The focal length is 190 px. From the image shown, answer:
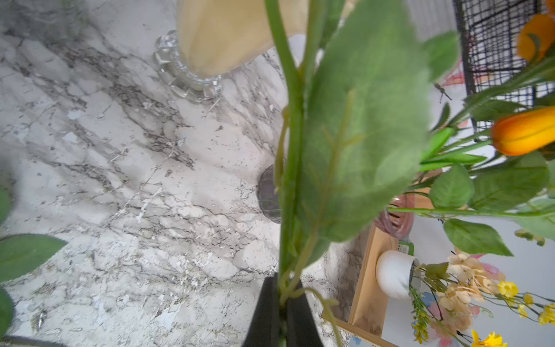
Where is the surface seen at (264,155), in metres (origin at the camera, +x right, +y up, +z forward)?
(-0.028, 0.037, 0.361)

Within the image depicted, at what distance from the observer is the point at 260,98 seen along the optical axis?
360 millimetres

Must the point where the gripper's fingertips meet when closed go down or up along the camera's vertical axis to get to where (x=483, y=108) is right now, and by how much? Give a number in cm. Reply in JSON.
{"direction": "up", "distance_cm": 11.1}

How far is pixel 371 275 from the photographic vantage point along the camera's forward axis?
451 mm

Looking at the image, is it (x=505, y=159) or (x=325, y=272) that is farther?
(x=325, y=272)

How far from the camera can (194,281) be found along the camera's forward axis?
0.881 ft

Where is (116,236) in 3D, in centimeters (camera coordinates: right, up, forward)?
(-18.3, -6.2, 21.7)

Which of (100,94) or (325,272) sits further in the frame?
(325,272)

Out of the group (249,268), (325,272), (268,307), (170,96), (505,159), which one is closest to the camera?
(268,307)

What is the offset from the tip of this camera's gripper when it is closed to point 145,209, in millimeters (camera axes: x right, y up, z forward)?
(-164, 13, 141)

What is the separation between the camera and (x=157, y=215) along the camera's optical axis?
9.60 inches

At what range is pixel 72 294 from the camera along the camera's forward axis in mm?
193

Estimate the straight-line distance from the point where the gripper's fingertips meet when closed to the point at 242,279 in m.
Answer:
0.254

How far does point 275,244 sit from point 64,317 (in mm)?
268

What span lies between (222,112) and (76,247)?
0.749ft

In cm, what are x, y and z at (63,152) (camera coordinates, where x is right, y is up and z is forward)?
(-21.6, 2.3, 19.4)

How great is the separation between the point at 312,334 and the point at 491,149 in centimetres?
24.2

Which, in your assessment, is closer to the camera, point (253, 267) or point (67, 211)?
point (67, 211)

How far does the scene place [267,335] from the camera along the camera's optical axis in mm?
61

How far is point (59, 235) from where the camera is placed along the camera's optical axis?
0.622 ft

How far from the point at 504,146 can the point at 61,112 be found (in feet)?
1.377

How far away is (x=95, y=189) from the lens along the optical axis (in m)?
0.208

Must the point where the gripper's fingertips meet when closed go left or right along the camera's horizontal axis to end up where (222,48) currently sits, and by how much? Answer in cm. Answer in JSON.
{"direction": "left", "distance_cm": 5.0}

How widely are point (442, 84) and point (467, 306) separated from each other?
40.4 centimetres

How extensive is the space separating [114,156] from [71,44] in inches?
4.41

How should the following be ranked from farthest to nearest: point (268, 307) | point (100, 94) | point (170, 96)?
point (170, 96)
point (100, 94)
point (268, 307)

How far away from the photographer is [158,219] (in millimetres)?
245
